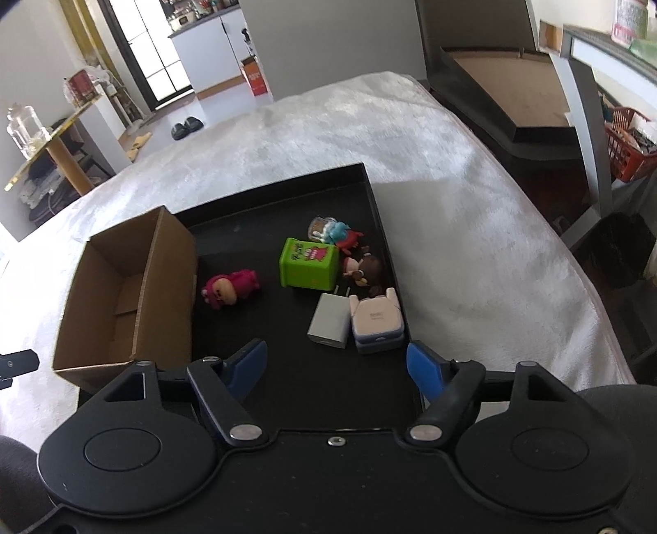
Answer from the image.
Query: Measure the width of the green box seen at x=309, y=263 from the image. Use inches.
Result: 2.4 inches
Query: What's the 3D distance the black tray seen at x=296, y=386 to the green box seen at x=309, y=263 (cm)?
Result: 11.8 centimeters
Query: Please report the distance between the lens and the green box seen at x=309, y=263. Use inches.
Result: 11.4 inches
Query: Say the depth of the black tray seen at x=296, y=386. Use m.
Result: 0.271 meters
